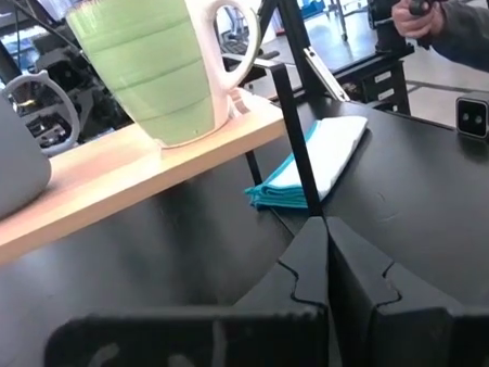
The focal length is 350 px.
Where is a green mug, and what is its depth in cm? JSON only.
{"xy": [142, 24], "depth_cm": 20.7}
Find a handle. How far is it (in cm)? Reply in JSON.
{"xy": [231, 78], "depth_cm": 26.2}
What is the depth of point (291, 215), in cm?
40.5
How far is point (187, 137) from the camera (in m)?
0.254
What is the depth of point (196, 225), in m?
0.452
